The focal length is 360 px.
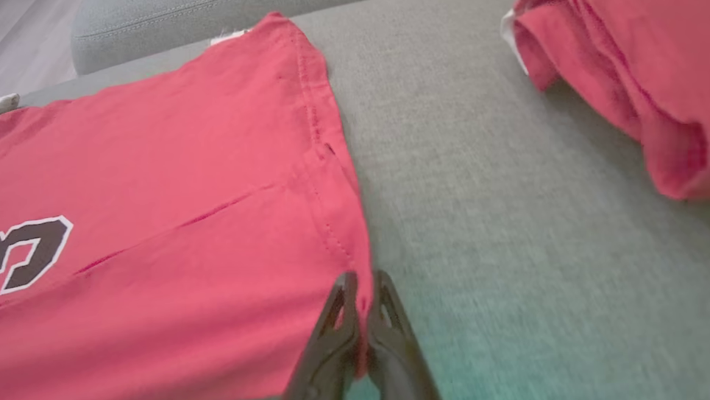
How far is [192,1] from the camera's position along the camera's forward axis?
482 millimetres

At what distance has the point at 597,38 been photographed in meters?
0.146

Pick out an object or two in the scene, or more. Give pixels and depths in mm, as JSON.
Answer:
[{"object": "jersey", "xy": [145, 180], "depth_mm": 188}, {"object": "cushion", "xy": [513, 180], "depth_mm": 160}]

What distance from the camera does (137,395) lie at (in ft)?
0.390

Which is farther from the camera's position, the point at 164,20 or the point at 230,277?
the point at 164,20

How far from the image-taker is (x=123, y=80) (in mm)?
282

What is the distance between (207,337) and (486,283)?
10.6 centimetres

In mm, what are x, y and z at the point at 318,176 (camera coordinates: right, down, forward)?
(-16, -10, 162)

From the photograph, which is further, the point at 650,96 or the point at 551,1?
the point at 551,1

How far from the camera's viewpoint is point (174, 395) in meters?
0.119

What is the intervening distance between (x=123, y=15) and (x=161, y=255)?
47.4 centimetres

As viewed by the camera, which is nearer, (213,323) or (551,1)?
(213,323)

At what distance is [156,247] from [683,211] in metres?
0.218

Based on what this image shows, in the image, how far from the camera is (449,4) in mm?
283

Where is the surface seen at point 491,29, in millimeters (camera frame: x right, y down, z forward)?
(87, -108, 245)

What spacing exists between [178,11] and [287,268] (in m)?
0.472

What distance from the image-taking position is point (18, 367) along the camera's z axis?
0.123m

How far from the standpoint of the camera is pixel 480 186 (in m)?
0.160
